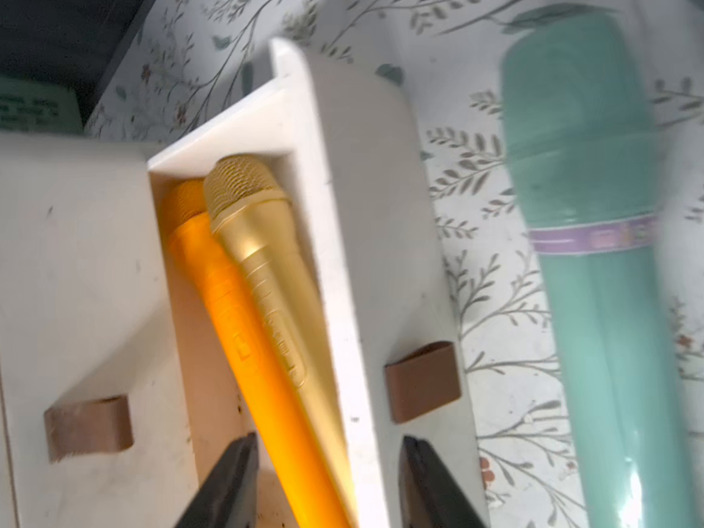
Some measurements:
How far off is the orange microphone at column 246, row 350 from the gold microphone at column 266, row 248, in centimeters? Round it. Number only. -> 6
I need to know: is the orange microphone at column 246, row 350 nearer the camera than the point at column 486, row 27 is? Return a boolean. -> False
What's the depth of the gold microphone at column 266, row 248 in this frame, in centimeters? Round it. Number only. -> 22
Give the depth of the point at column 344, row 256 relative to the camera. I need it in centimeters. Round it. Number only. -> 15
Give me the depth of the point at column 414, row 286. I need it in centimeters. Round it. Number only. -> 19
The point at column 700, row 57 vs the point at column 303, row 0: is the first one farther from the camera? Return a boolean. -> False
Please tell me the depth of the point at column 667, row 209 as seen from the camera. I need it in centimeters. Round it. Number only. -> 15
